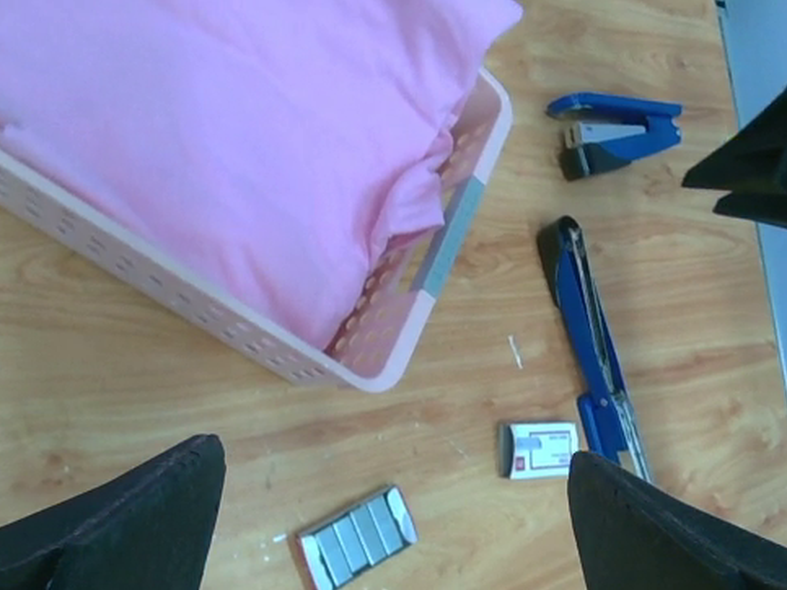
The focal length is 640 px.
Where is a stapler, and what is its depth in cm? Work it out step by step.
Location: (611, 131)
Edges: (610, 94), (628, 164)
Span in pixels = sqrt((628 - 610)^2 + (164 - 94)^2) = 72 px
Real span ≈ 5.7 cm
Distance = focal length * real span / span in pixels = 640 * 5.7 / 72 = 50.7 cm
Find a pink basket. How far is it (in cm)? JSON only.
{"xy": [370, 351], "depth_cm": 33.6}
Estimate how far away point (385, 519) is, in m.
0.392
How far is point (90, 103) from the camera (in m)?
0.277
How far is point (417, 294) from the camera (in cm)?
32.9
